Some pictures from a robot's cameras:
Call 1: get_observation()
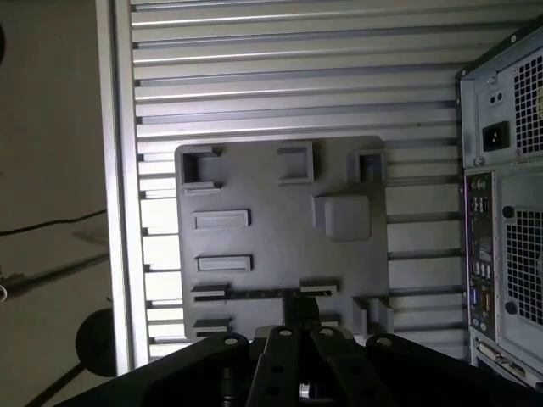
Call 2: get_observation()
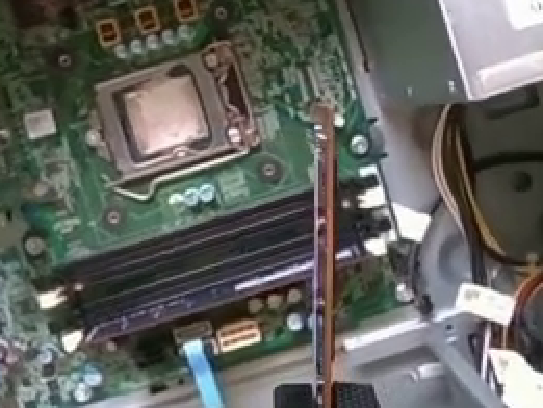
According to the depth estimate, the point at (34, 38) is 14.6 in from the camera.
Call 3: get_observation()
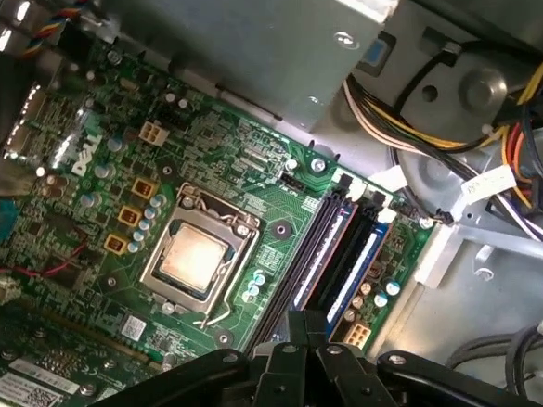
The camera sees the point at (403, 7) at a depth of 8.6 in.
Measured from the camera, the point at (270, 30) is 4.0 in away.
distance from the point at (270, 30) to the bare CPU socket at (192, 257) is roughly 5.6 in
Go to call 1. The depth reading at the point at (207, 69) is 13.9 in.
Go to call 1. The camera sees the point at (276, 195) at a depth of 13.7 in.
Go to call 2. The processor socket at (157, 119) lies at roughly 14.6 in from the camera.
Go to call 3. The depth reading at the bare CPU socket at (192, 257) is 8.3 in.
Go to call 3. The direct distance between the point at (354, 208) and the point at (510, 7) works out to 5.0 in.
